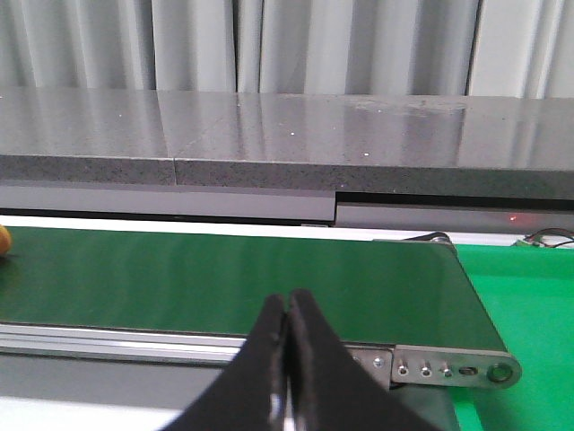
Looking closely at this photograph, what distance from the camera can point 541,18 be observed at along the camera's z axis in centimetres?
103.6

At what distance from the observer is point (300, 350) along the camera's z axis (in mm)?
85

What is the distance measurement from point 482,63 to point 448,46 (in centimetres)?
9.3

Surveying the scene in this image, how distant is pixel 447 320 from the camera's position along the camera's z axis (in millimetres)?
318

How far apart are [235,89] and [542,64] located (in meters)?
0.77

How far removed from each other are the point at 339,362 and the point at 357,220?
55.6cm

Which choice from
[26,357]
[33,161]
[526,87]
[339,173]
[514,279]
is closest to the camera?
[26,357]

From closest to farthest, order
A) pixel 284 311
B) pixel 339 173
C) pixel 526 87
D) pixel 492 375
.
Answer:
1. pixel 284 311
2. pixel 492 375
3. pixel 339 173
4. pixel 526 87

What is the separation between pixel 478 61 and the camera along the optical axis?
1.10 metres

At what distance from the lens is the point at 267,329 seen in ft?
0.30

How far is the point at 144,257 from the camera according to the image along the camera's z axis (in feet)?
1.32

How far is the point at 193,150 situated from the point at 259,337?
579mm

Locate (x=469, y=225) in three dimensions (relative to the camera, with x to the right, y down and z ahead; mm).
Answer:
(256, 29, 613)

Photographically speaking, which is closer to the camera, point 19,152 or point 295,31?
point 19,152

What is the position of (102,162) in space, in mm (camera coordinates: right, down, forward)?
(-250, -58, 612)

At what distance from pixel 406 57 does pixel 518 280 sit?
778mm

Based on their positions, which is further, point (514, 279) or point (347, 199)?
point (347, 199)

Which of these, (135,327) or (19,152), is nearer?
(135,327)

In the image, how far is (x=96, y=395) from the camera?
1.127ft

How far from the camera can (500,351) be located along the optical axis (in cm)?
28.8

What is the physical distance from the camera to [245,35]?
1136 millimetres

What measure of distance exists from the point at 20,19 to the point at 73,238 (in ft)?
3.44

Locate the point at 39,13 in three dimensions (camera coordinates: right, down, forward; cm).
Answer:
(-64.2, -50.0, 116.7)
